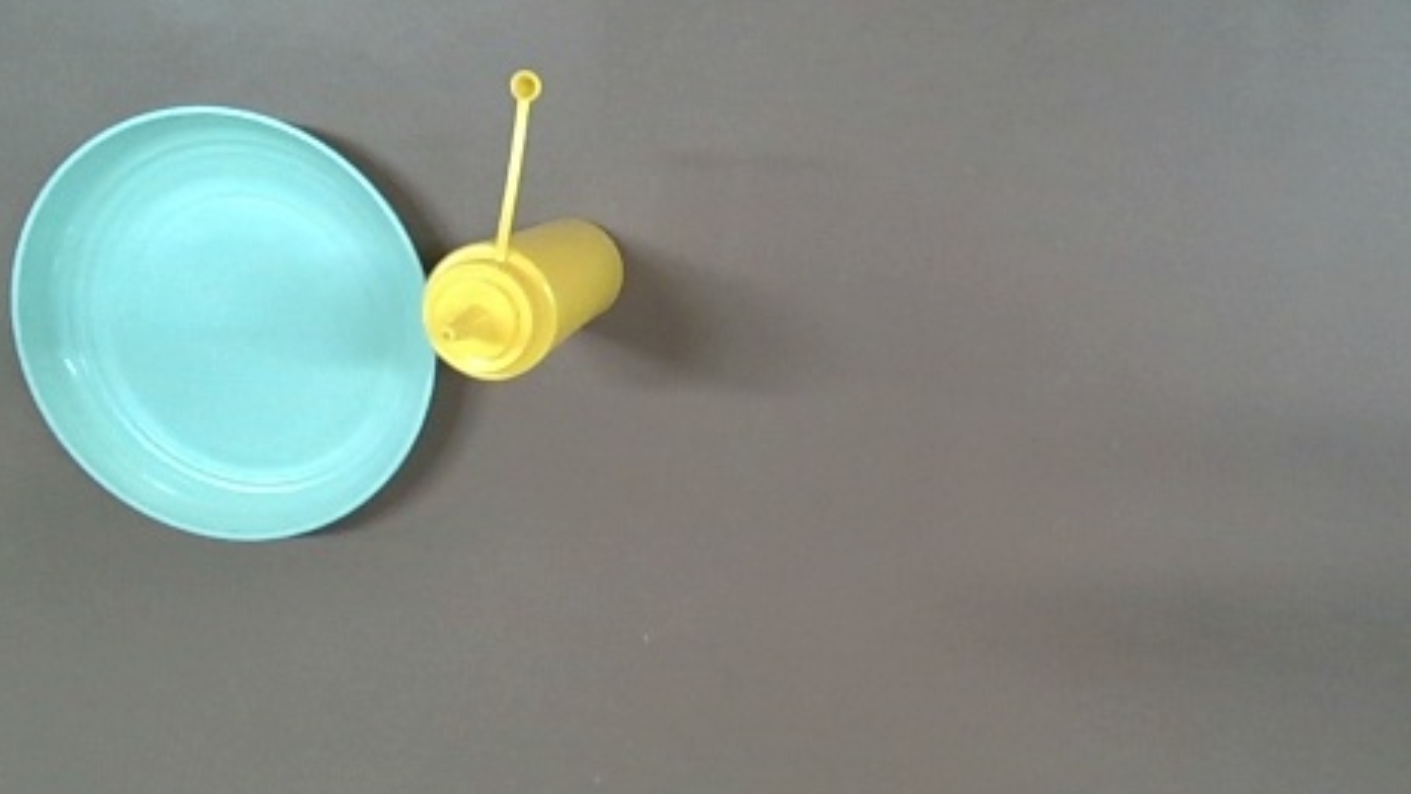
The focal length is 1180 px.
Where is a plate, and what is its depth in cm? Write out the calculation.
Pixel: (220, 336)
Edge pixels: (223, 107), (223, 536)
Apparent span = 536 − 107 = 429 px
Real span ≈ 19.9 cm
Depth = focal length × real span ÷ apparent span = 1180 × 19.9 ÷ 429 = 54.7 cm
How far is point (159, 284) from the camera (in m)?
0.550
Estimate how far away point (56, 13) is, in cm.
53.2
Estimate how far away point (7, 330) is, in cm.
56.6
